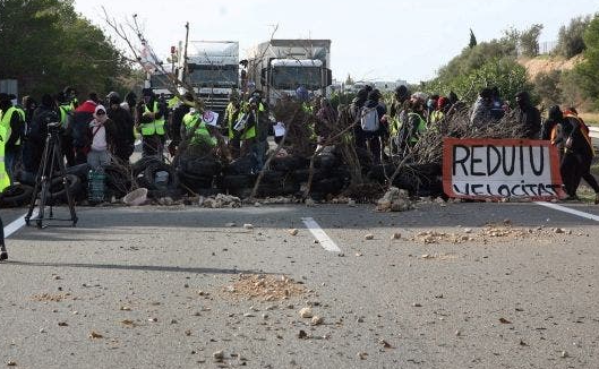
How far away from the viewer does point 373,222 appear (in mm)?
15631

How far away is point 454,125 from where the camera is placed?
20222 millimetres

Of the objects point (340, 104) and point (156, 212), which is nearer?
point (156, 212)

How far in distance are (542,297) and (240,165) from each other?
10306mm

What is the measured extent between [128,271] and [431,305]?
10.4ft

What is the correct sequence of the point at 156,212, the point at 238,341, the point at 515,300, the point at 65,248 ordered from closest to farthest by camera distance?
the point at 238,341 → the point at 515,300 → the point at 65,248 → the point at 156,212

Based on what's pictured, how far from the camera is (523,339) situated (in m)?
7.81

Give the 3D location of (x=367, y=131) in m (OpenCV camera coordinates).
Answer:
(1.30, -1.01, 22.25)

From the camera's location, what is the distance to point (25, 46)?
224 feet

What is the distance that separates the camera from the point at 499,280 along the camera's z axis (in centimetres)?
1037

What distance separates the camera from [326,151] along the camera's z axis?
19.5 metres

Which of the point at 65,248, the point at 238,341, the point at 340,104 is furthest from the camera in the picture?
the point at 340,104

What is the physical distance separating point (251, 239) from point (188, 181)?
5.76m

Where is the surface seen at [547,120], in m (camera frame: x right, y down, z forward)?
(4.37, -1.13, 20.48)

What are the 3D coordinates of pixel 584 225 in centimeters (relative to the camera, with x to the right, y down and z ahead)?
(366, 53, 1491)

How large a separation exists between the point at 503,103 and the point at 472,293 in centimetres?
1343

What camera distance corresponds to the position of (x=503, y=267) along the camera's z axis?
1117 centimetres

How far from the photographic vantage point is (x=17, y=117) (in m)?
16.5

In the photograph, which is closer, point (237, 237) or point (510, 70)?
point (237, 237)

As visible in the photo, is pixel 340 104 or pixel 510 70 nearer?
pixel 340 104

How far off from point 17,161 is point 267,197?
4.97 m

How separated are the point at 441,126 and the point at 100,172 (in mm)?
5981

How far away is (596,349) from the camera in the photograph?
749cm
